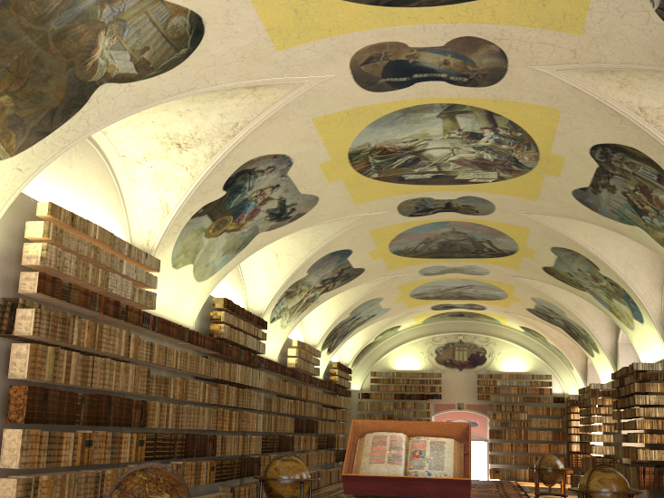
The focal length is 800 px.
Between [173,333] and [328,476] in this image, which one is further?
[328,476]

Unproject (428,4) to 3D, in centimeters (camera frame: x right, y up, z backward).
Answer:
(130, 327, -1086)

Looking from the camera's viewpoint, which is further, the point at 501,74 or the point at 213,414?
the point at 213,414

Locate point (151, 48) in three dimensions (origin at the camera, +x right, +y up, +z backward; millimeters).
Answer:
(-2331, 2592, -10483)

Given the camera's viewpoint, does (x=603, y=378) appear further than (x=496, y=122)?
Yes

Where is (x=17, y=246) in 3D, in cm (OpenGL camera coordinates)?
(-439, 3, -1125)

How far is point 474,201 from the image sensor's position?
19.5 meters

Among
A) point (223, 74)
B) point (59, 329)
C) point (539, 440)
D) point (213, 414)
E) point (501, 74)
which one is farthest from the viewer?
point (539, 440)

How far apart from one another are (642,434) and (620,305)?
4068 mm

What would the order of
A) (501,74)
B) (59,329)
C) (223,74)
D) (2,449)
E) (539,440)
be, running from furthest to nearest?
(539,440) > (501,74) > (223,74) > (59,329) > (2,449)

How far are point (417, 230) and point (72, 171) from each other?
37.8 ft

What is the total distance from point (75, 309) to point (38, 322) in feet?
4.80

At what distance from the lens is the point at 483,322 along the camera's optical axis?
127ft

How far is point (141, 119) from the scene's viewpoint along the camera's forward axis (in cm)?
1315

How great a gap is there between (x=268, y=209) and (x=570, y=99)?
6.95m

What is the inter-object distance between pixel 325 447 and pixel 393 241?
10921 millimetres

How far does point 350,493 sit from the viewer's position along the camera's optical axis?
26.0 ft

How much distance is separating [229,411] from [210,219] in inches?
202

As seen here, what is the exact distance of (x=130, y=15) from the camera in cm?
974

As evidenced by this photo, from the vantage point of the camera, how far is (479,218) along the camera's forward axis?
21.0m

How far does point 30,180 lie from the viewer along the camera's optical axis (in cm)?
1078

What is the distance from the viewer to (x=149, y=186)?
14.5 metres

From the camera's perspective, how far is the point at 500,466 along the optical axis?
3706 cm
